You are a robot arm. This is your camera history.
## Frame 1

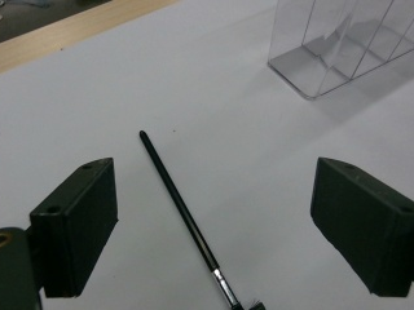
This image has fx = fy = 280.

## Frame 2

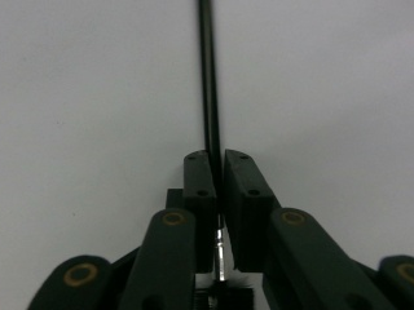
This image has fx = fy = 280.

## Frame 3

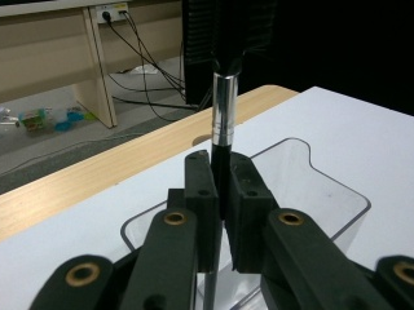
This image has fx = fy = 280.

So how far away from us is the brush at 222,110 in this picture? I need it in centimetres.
8.9
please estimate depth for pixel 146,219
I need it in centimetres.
13.7
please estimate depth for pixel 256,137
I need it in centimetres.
38.7
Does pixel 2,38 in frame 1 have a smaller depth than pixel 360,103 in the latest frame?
No
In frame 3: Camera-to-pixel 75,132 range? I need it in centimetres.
177.4
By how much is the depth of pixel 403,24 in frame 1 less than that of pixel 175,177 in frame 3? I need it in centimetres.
8.8
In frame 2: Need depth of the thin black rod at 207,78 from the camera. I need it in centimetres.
10.8
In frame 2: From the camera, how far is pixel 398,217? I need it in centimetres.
11.5
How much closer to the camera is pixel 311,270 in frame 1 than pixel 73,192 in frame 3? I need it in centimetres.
17.0
